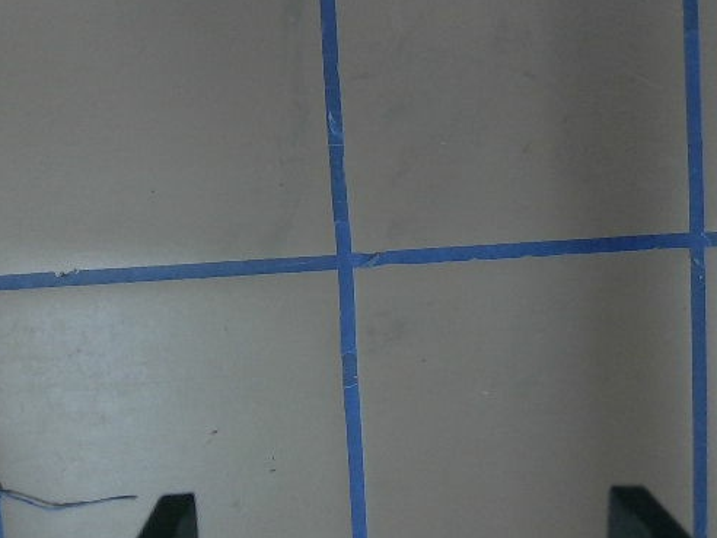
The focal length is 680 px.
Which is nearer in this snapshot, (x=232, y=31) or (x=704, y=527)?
(x=232, y=31)

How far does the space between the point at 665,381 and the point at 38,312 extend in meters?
0.426

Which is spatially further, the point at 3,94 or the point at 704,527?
the point at 704,527

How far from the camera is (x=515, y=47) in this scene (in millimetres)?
444

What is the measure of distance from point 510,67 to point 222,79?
0.620 feet

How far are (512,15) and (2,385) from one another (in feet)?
1.369

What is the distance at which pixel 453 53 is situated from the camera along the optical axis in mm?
443

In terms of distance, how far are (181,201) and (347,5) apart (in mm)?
168

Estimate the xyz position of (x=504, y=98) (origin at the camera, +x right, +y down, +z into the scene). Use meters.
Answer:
(0.096, -0.112, 0.447)

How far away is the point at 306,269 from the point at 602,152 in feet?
0.695

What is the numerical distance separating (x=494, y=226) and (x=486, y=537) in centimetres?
21.5

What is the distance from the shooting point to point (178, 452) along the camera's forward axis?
0.459m

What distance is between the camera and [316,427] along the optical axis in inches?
18.18

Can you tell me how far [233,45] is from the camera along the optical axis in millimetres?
437

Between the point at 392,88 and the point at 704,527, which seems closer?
the point at 392,88

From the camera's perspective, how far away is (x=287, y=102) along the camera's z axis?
1.448ft

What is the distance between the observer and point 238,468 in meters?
0.462

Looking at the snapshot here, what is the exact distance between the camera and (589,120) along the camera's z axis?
0.451 metres

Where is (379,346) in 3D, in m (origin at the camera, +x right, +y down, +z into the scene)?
(0.014, 0.052, 0.458)

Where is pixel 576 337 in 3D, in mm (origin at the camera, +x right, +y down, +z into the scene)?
(148, 47, 464)

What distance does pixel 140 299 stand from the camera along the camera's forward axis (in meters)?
0.449
